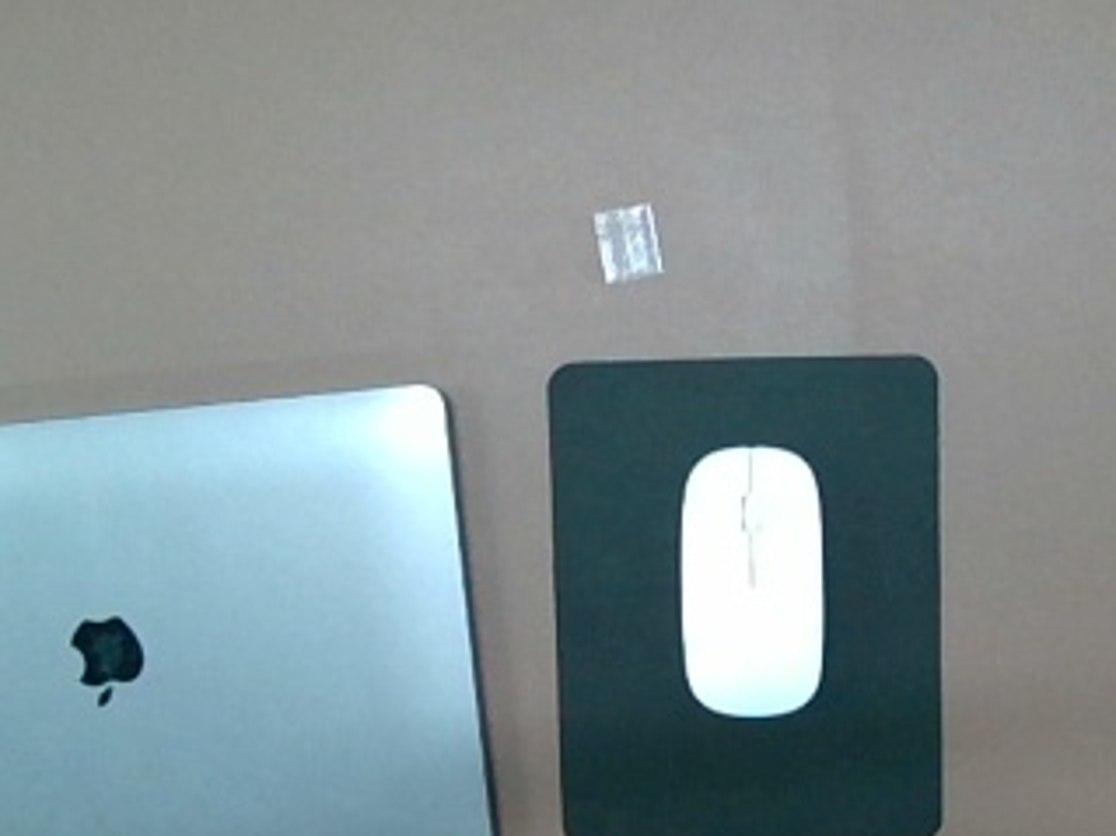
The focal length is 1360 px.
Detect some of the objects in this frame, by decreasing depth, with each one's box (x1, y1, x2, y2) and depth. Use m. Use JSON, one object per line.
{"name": "white computer mouse", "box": [679, 444, 826, 717], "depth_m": 0.566}
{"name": "clear tape piece", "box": [595, 203, 665, 283], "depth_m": 0.557}

